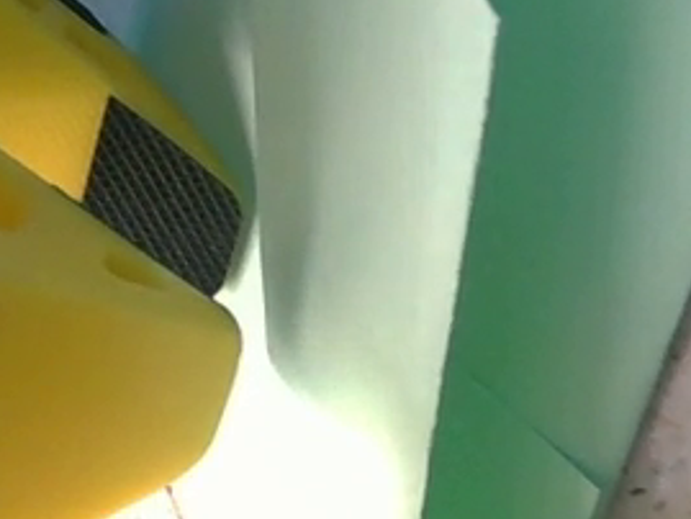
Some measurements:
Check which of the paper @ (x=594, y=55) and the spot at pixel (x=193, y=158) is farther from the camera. The spot at pixel (x=193, y=158).
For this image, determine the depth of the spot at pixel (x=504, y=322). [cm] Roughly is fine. 10 cm.
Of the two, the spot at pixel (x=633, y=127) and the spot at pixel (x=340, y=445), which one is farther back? The spot at pixel (x=340, y=445).
